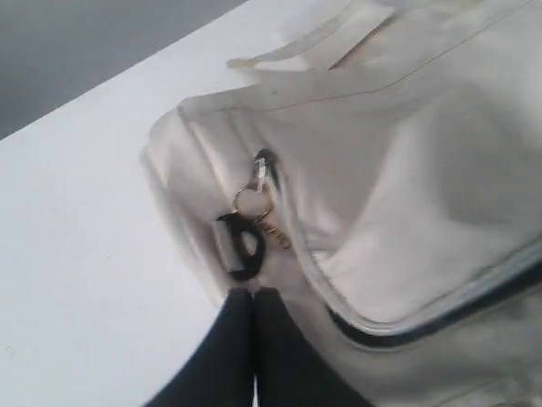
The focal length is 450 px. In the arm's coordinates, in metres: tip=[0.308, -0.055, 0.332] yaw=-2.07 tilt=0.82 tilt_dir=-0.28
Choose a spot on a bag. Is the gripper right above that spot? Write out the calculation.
Bag: at (406, 267)
Going straight down, the gripper lands at: (328, 386)
Error right in the picture ≈ 0.062 m
Error up in the picture ≈ 0.061 m
Picture right, in the arm's axes = (cos(yaw), sin(yaw)) = (cos(-2.07), sin(-2.07)) = (-0.479, -0.878)
Picture up, in the arm's axes = (-sin(yaw), cos(yaw)) = (0.878, -0.479)
Move = error right × picture right + error up × picture up = 0.062 × (-0.479, -0.878) + 0.061 × (0.878, -0.479) = (0.024, -0.084) m
Target = tip + move = (0.308, -0.055) + (0.024, -0.084) = (0.332, -0.139) m
Length of the move = √(0.024² + (-0.084)²) = 0.087 m
Lined up (within 0.02 m)? 0.087 ≥ 0.02, so no
